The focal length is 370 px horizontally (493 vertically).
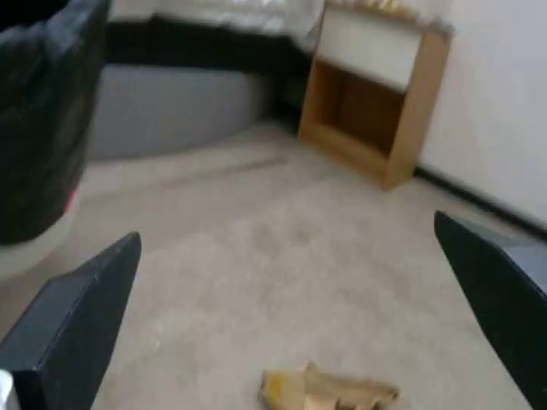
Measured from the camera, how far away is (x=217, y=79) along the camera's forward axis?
117.4 cm

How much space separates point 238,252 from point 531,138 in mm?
1147

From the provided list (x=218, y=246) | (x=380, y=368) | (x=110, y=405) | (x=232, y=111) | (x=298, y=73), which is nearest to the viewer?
(x=110, y=405)

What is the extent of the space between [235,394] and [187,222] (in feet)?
1.24

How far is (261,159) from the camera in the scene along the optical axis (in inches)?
49.15

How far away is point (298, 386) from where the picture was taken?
1.578 feet

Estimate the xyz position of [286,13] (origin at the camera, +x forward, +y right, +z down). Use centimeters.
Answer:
(121.8, 4.1, -48.1)

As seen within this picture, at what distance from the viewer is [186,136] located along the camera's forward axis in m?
1.12

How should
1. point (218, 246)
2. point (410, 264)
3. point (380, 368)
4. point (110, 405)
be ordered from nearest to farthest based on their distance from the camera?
point (110, 405), point (380, 368), point (218, 246), point (410, 264)

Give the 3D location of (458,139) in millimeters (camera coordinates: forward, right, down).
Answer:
(1458, 720, -194)

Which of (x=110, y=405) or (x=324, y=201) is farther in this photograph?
(x=324, y=201)

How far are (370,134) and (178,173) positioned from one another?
3.080ft

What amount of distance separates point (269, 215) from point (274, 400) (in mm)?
489

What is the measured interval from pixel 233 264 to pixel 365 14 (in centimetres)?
88.4

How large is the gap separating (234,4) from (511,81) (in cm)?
101.1

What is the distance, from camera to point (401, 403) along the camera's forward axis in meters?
0.58

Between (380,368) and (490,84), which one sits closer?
(380,368)

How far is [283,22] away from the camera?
1.23m

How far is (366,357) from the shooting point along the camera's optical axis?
2.089 feet

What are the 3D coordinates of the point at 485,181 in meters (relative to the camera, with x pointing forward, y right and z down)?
(1.422, 0.801, -0.069)

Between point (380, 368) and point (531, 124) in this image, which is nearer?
point (380, 368)

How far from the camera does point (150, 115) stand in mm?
986

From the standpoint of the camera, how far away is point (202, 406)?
1.567 feet
